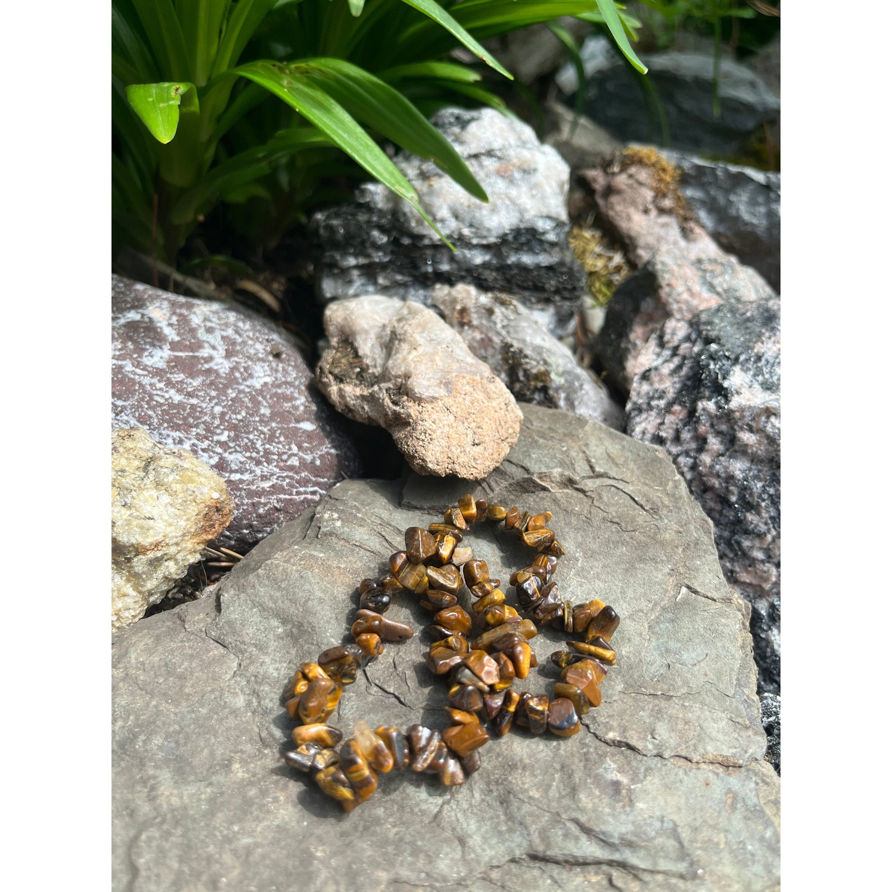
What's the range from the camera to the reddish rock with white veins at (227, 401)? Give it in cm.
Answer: Somewhere near 47.0 centimetres.
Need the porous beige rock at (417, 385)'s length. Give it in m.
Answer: Around 0.089 metres long.
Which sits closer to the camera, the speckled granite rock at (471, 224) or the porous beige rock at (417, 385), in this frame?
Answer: The porous beige rock is closest.
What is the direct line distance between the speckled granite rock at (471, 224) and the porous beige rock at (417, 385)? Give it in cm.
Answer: They're about 12.3 centimetres apart.
